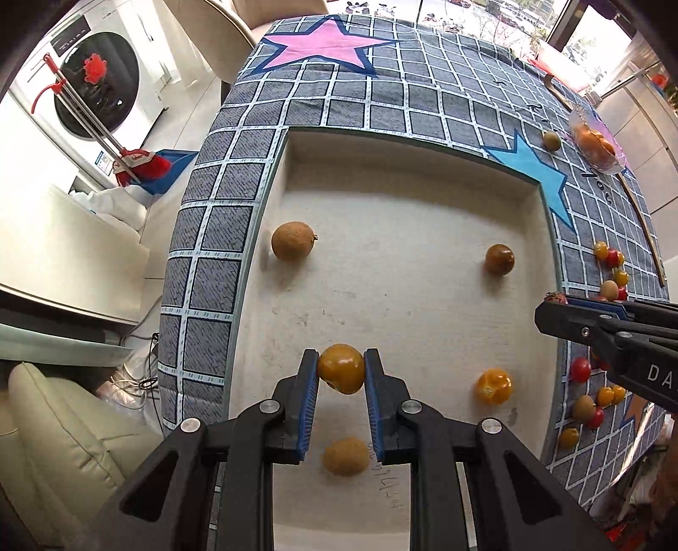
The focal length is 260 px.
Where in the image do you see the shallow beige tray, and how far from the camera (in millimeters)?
(407, 177), 185 millimeters

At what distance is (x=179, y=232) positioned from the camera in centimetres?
17.2

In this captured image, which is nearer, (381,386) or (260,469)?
(260,469)

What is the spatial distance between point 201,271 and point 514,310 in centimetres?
22.8

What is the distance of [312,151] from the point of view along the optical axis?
0.175 meters

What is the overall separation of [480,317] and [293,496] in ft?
0.575

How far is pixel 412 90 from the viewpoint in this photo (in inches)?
8.18

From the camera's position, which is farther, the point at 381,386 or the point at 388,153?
the point at 388,153

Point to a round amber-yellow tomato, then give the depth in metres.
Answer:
(341, 368), 0.105 metres

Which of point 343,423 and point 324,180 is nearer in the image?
point 343,423

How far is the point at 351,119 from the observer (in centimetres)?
20.2

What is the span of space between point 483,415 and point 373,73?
1.142ft

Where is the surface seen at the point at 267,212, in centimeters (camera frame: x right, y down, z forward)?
(-4.5, -4.7, 15.0)

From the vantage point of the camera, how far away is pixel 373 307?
0.527ft

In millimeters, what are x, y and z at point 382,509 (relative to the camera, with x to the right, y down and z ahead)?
(27, 149, 129)

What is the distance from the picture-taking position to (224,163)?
18.5 centimetres

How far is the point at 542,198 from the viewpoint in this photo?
0.155m

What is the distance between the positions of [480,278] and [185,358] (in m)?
0.212

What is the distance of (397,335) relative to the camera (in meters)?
0.157
